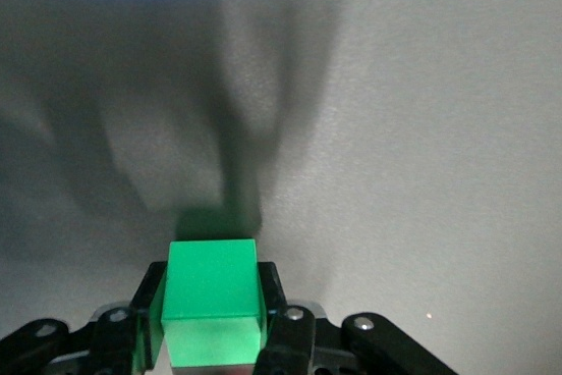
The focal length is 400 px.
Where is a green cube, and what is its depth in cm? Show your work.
Position in the image: (212, 316)
Opposite edges: (209, 240), (213, 365)
Span in pixels = √((213 - 209)² + (365 - 240)²) = 125 px
Real span ≈ 4.5 cm
Depth = focal length · real span / span in pixels = 400 · 4.5 / 125 = 14.4 cm
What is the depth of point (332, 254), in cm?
17.4
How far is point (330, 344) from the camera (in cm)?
11.0
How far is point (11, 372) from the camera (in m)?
0.094
